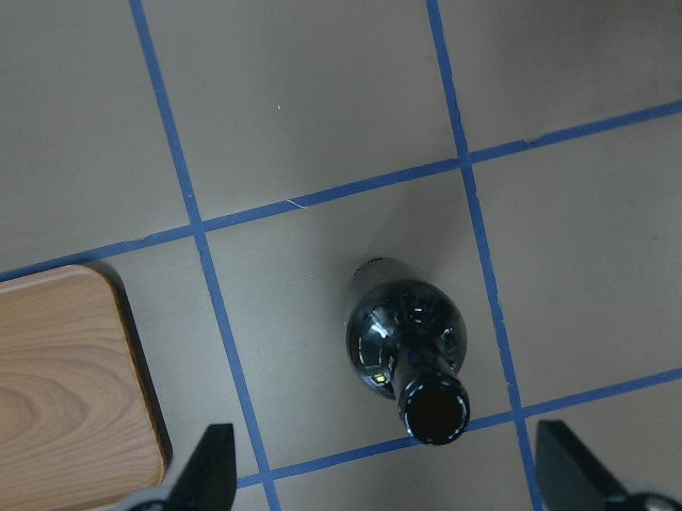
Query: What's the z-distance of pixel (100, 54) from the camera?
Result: It's 420 millimeters away.
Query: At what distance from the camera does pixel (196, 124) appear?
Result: Depth: 427 millimeters.
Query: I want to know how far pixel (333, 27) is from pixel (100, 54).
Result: Close to 199 millimeters.
